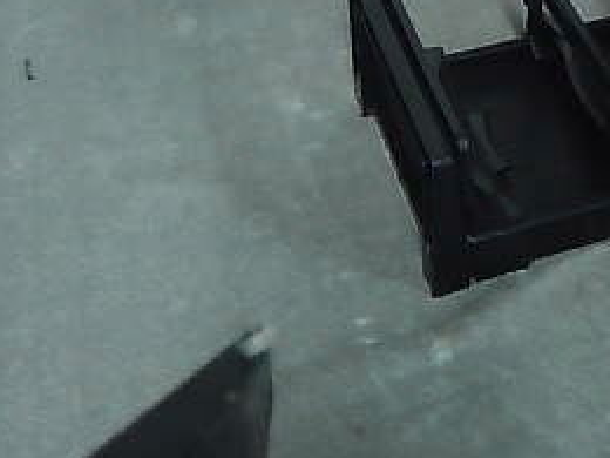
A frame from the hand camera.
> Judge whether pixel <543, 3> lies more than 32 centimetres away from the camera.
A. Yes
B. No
A.
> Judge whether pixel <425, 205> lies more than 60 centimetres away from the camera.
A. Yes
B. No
B.
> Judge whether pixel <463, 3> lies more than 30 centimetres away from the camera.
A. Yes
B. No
A.
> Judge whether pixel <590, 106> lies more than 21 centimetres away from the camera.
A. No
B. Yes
B.
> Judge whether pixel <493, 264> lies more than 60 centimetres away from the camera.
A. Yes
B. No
B.
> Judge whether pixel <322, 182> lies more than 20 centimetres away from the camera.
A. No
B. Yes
B.
